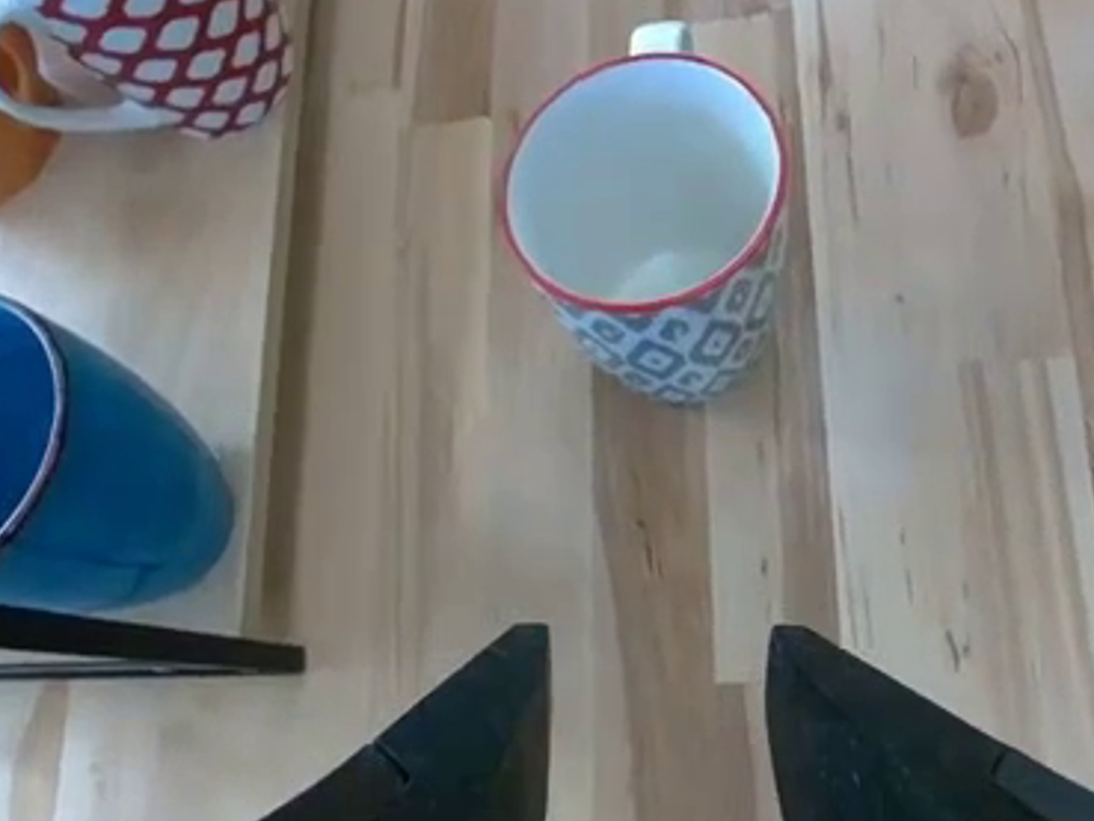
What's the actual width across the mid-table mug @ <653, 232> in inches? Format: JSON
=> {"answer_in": 3.4}
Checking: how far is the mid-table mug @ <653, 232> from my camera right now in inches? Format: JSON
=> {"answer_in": 14.2}
